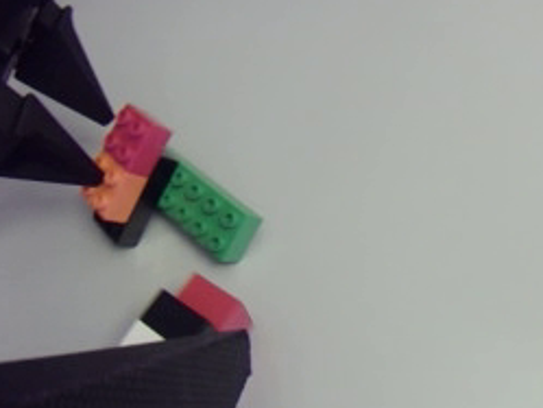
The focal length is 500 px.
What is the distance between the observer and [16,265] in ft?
1.09

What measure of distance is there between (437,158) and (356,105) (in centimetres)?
7.5

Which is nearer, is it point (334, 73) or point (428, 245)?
point (428, 245)

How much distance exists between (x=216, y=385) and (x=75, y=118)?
14.35 inches

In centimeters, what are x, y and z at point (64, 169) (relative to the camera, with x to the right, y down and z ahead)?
(-12.0, -2.0, 26.6)

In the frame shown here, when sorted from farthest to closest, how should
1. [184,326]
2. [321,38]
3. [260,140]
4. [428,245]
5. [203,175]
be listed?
[321,38], [260,140], [203,175], [428,245], [184,326]

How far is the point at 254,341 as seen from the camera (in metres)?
0.27

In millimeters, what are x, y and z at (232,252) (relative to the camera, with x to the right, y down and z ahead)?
(-23, 28, 290)

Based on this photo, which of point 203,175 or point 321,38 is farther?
point 321,38

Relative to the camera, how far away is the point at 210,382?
0.309ft

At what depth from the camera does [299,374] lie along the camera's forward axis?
10.22 inches

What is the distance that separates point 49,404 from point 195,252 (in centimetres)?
26.1

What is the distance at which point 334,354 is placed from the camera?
26.2 cm

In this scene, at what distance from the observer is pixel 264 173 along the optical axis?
339 millimetres

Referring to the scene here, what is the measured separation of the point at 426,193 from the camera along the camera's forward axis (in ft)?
1.02

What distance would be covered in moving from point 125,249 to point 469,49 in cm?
31.3

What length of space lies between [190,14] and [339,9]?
146mm

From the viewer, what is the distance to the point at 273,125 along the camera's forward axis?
361 millimetres

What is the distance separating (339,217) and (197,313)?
0.379 feet

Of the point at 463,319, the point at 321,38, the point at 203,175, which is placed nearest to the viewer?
the point at 463,319

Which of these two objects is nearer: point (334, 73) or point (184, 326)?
point (184, 326)

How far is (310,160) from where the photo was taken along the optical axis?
0.34 meters

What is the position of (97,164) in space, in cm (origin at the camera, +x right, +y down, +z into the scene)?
(-10.5, -2.3, 28.3)
